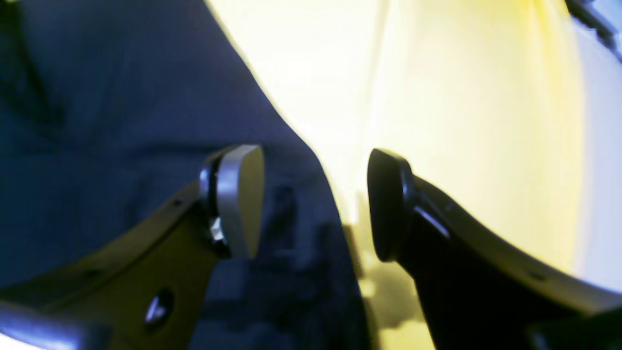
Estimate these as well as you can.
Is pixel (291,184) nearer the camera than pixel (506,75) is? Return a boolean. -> True
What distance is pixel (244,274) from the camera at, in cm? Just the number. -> 19.5
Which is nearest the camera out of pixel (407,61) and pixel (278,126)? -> pixel (278,126)
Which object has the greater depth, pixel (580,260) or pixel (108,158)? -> pixel (580,260)
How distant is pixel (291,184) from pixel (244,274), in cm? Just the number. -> 7.5
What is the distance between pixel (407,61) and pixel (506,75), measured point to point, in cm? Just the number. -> 11.3
